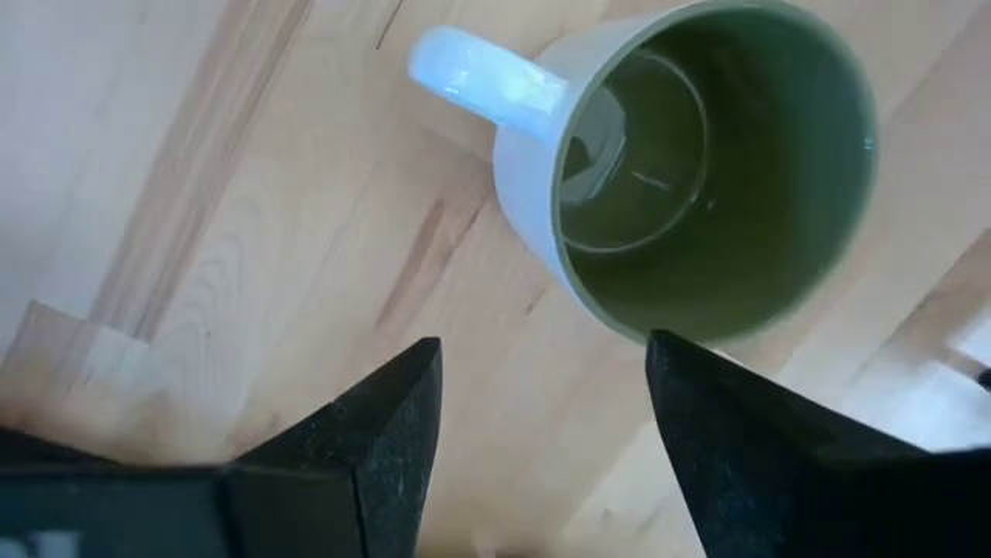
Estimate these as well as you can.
To guard the mug against a sideways collision with the handle, on which side of the mug should a bumper go, left or right?
(1) right
(2) left
Answer:
2
Suppose a radar at the camera lens pinged once. Would the echo off the handle arrive after the echo off the mug?
(1) no
(2) yes
Answer:
1
In a depth map coloured red for near and blue for far, would the handle be redder than the mug?
(1) no
(2) yes
Answer:
2
If the mug slid a bit rightward in the camera's view, would the room between it and the gripper become larger or smaller?
(1) larger
(2) smaller
Answer:
1
